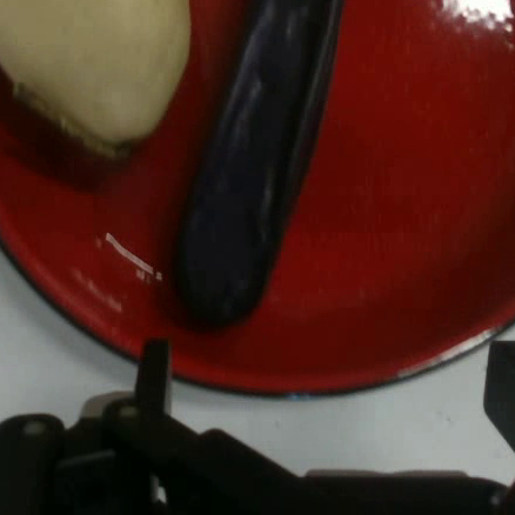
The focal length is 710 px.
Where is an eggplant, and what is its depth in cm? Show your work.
Position in the image: (259, 151)
Edge pixels: (216, 118), (313, 148)
Size in the image = √((313 - 216)² + (148 - 118)²) = 102 px
True size ≈ 3.5 cm
Distance = focal length × true size / size in the image = 710 × 3.5 / 102 = 24.4 cm
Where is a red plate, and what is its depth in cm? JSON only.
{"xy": [395, 305], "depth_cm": 26.4}
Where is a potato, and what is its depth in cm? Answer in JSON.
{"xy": [82, 39], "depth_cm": 22.6}
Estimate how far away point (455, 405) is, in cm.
26.8
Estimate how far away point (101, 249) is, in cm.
27.3
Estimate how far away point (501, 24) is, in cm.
26.3
